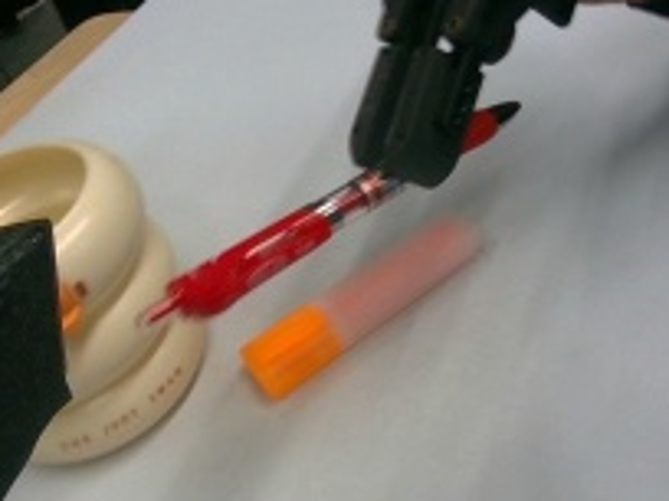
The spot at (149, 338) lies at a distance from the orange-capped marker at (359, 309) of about 3.3 in.
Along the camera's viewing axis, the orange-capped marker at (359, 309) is 11.6 in out.
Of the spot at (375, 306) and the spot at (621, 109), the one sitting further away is the spot at (621, 109).
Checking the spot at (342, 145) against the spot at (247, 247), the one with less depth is the spot at (247, 247).
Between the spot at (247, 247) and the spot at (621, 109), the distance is 10.0 in.
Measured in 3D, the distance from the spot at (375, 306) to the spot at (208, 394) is 3.1 in.
